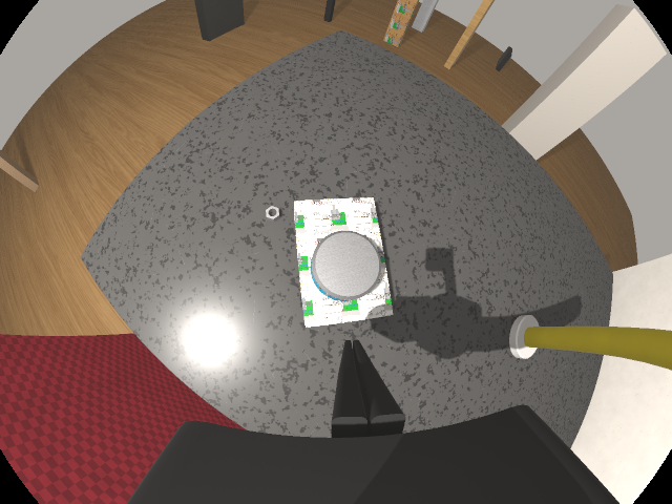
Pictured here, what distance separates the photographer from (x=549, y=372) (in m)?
0.364

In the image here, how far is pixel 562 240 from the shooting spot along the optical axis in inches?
18.31

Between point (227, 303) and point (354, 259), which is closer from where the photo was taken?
point (354, 259)

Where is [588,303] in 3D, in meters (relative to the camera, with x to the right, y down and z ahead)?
(0.776, 0.160, 0.440)

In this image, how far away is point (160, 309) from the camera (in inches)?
11.41

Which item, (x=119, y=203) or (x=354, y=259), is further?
(x=119, y=203)

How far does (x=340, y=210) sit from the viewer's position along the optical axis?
1.106 feet

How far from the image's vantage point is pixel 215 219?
0.337 meters

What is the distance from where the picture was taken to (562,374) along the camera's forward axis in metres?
0.369

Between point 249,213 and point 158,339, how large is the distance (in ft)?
0.797

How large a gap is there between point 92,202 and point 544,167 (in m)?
3.268

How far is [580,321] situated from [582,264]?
7.11 inches

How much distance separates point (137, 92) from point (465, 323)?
7.189ft

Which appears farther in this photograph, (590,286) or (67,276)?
(67,276)

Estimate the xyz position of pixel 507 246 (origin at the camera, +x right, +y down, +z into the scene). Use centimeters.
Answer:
(35.6, -1.2, 41.6)

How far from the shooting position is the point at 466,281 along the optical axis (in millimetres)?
378

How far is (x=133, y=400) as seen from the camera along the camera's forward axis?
13.25 inches

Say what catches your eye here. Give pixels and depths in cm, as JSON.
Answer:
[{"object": "can", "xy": [345, 266], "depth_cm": 28.2}, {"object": "nut", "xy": [270, 210], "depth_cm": 34.8}, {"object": "book", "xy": [309, 235], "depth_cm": 32.1}]
